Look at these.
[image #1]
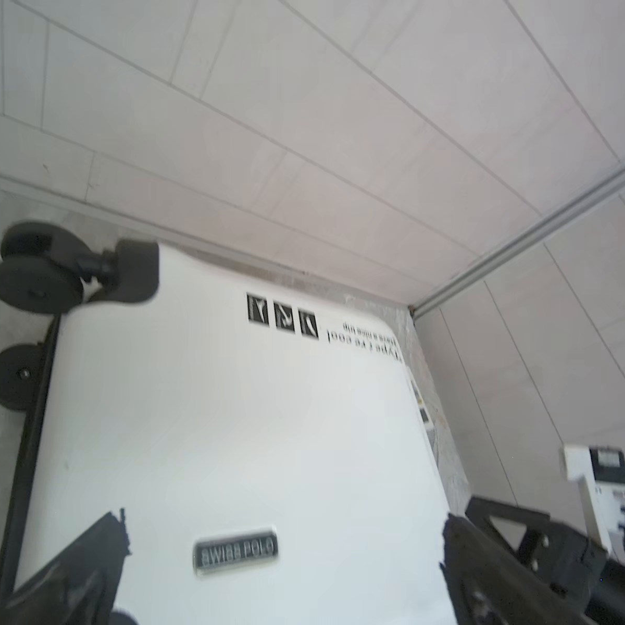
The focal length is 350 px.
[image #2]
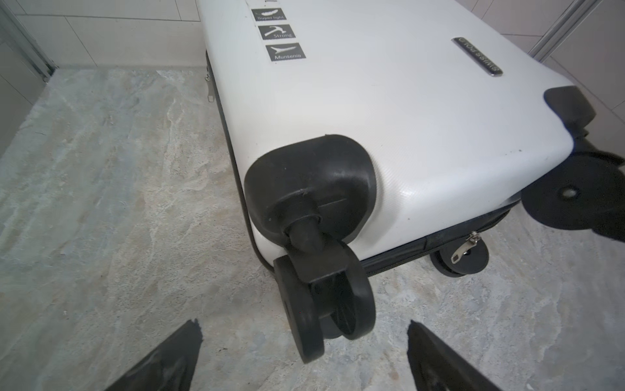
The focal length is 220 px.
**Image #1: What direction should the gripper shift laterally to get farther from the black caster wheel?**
Right.

